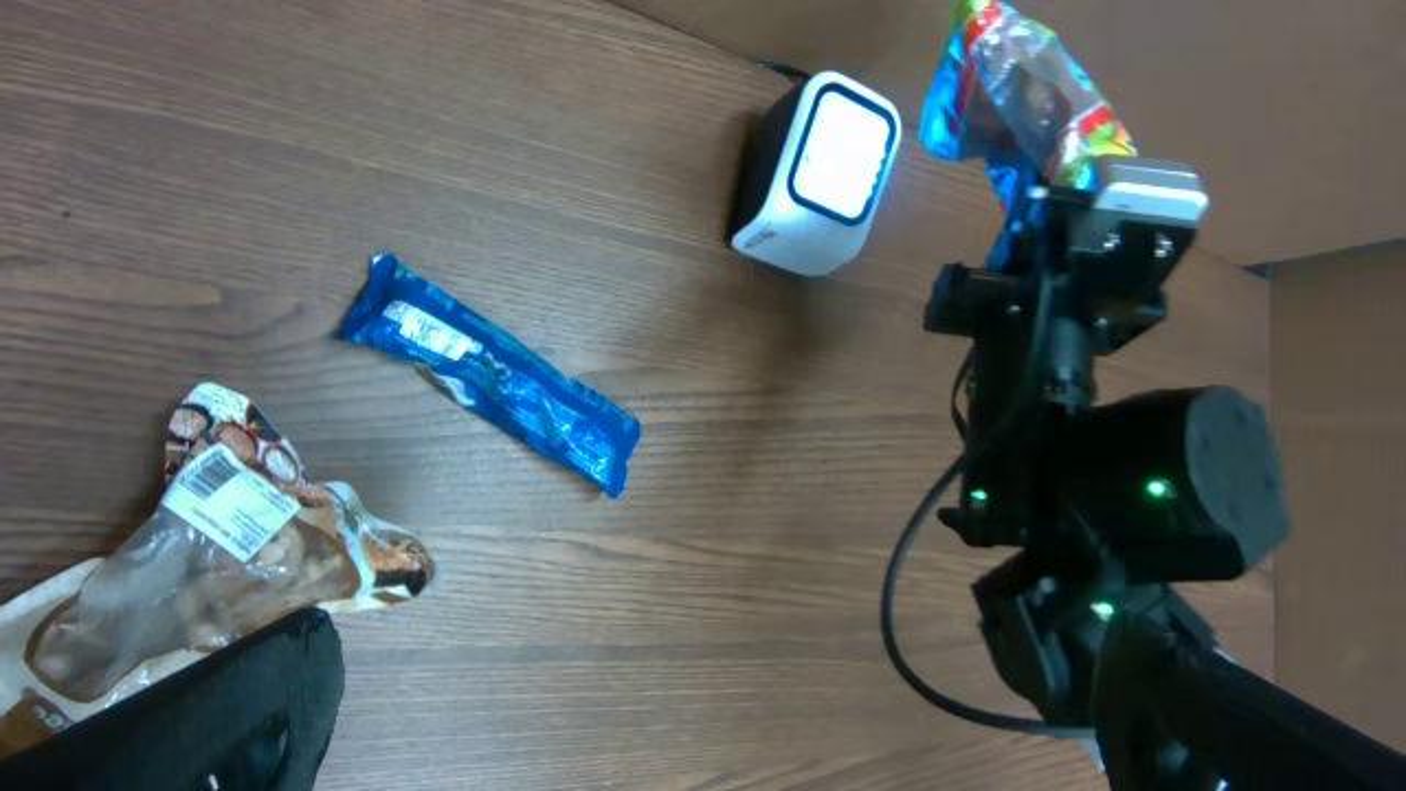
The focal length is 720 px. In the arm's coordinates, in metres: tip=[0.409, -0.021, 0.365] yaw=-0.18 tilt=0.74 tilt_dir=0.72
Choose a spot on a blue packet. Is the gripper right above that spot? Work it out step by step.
Blue packet: pixel (407, 319)
Spot straight below the gripper: (388, 506)
Gap right in the picture ≈ 0.000 m
Gap up in the picture ≈ 0.106 m
Picture right, in the arm's axes = (cos(yaw), sin(yaw)) = (cos(-0.18), sin(-0.18)) = (0.984, -0.179)
Picture up, in the arm's axes = (-sin(yaw), cos(yaw)) = (0.179, 0.984)
Move = gap right · picture right + gap up · picture up = 0.000 · (0.984, -0.179) + 0.106 · (0.179, 0.984) = (0.019, 0.104) m
Target = tip + move = (0.409, -0.021) + (0.019, 0.104) = (0.428, 0.083) m
Distance to move = √(0.019² + 0.104²) = 0.106 m
Lined up (within 0.02 m)? 0.106 ≥ 0.02, so no
